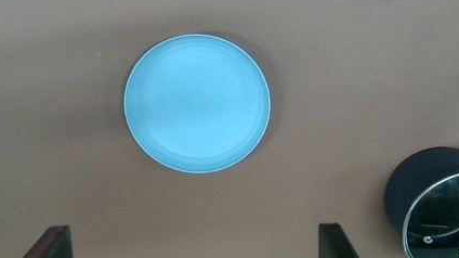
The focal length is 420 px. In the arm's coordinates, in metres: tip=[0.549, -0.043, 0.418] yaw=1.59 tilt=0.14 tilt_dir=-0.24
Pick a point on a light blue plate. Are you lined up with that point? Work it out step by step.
Light blue plate: pixel (197, 102)
Spot straight below the gripper: (224, 45)
Offset right in the image ≈ -0.039 m
Offset up in the image ≈ -0.082 m
Image right, in the arm's axes = (cos(yaw), sin(yaw)) = (cos(1.59), sin(1.59)) = (-0.019, 1.000)
Image up, in the arm's axes = (-sin(yaw), cos(yaw)) = (-1.000, -0.019)
Move = offset right × image right + offset up × image up = -0.039 × (-0.019, 1.000) + (-0.082) × (-1.000, -0.019) = (0.083, -0.037) m
New position = tip + move = (0.549, -0.043) + (0.083, -0.037) = (0.632, -0.080) m
Distance to move = √(0.083² + (-0.037)²) = 0.091 m
Lined up (within 0.02 m)? 0.091 ≥ 0.02, so no
